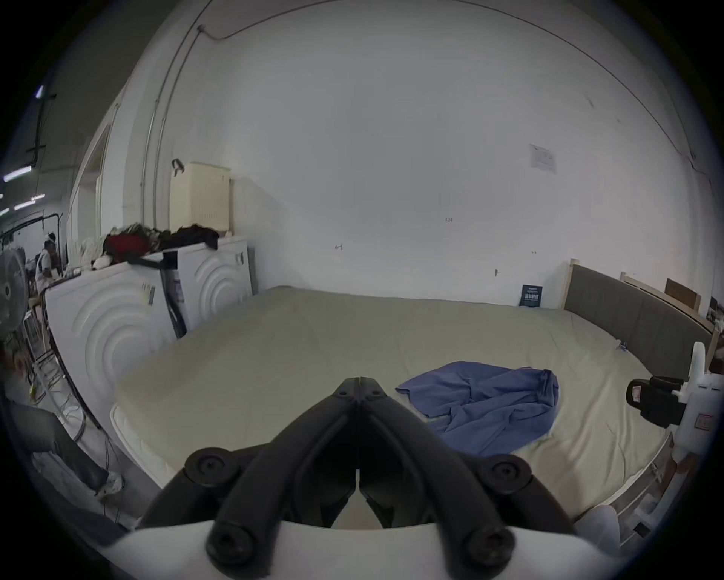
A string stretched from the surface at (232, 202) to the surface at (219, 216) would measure 0.234m.
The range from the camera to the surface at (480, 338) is 0.749m.
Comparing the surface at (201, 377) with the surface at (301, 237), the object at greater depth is the surface at (301, 237).
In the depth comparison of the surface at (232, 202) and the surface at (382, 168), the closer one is the surface at (382, 168).
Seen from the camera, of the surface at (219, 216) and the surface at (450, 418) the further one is the surface at (219, 216).
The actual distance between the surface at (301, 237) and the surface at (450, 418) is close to 1.244m.
